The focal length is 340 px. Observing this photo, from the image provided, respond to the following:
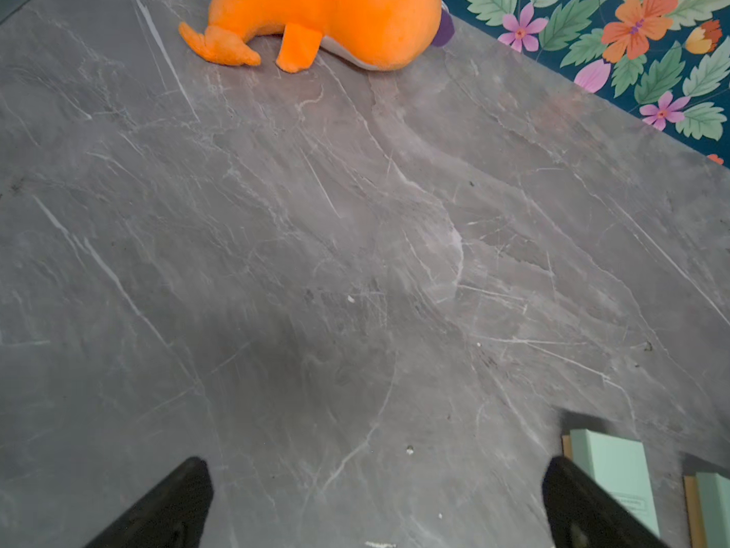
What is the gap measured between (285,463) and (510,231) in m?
0.260

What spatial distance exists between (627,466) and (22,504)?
34.8cm

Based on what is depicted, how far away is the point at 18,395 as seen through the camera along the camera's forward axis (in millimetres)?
186

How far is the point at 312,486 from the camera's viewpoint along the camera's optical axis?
203mm

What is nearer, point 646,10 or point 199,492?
point 199,492

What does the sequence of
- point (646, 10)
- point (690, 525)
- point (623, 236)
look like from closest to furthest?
1. point (690, 525)
2. point (623, 236)
3. point (646, 10)

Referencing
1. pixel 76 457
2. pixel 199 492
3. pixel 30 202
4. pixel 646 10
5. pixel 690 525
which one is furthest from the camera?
pixel 646 10

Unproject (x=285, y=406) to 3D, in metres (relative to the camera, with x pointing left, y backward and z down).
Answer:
(0.048, -0.216, 0.076)

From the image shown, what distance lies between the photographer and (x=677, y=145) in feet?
1.541

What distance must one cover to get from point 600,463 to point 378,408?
155mm

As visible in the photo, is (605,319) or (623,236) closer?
(605,319)

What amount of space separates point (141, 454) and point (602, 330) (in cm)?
35.8

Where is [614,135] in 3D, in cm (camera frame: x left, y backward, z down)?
(-32.7, -43.8, -17.0)

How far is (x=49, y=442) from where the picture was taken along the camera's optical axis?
182 millimetres

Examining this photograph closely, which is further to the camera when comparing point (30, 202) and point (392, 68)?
point (392, 68)

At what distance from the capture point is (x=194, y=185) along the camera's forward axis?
0.257 meters

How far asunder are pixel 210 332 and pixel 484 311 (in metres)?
0.202

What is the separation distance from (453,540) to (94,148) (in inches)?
13.25

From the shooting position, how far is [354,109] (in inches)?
12.94

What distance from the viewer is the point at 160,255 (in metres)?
0.231

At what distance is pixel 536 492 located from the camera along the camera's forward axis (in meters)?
0.235

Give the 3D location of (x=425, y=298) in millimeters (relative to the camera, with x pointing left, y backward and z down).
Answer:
(-48, -270, 18)

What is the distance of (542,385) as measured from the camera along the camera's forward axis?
268 mm
